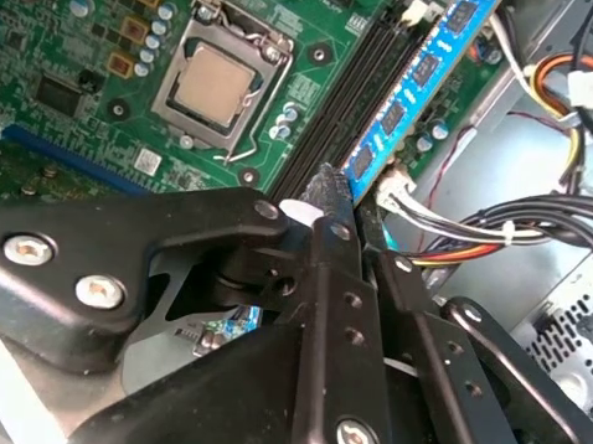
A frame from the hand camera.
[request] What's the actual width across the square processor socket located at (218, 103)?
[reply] 3.2cm
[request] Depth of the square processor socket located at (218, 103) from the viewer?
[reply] 24.4cm
